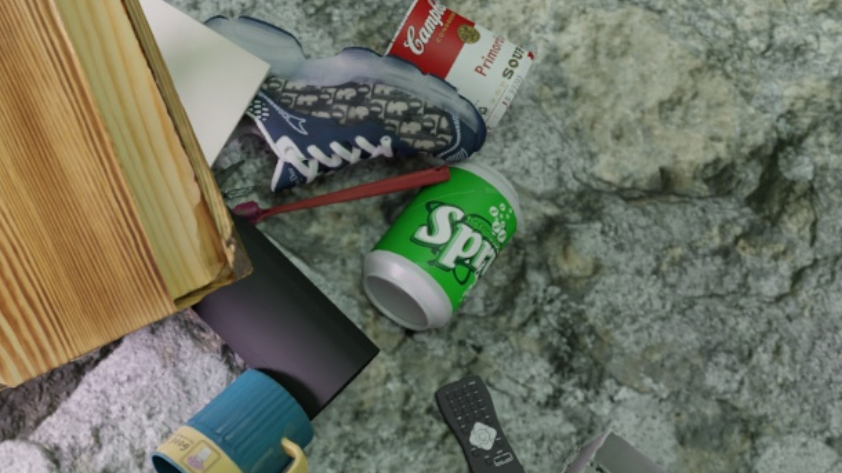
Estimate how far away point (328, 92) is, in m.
1.036
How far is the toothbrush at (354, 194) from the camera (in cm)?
108.0
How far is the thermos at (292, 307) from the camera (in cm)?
104.2
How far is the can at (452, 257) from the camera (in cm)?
108.2
